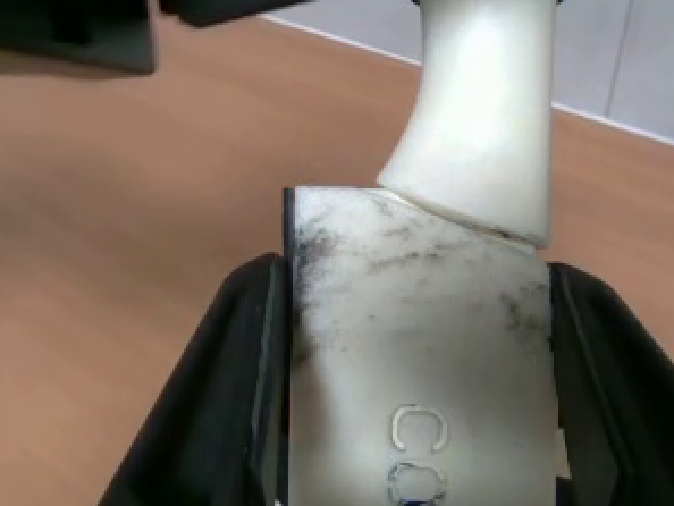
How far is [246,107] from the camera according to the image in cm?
82.3

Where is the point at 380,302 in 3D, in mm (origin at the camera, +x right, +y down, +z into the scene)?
(7, 8, 119)

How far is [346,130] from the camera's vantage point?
0.768 meters

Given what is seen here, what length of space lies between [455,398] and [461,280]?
1.9 centimetres

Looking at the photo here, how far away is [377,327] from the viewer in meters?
0.119

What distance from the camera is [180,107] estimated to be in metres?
0.838

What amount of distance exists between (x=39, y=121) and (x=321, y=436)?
0.819 m

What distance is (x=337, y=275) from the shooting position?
0.120 metres

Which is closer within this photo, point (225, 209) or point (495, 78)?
point (495, 78)

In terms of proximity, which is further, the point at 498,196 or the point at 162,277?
the point at 162,277

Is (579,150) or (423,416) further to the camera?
(579,150)

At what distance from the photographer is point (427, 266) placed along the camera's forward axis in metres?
0.119

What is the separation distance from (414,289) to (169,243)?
22.18 inches

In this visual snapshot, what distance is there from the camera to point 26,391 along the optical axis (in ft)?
1.794

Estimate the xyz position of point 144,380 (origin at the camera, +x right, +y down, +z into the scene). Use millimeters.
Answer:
(-140, 94, 542)

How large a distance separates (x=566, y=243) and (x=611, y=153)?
0.484ft

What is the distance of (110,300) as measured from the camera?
0.612 metres

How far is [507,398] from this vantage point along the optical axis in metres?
0.117

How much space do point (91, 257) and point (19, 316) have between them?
8.1 cm

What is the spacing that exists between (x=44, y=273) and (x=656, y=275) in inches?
19.95

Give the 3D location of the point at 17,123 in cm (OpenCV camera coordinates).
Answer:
(-35.6, -14.3, 84.9)
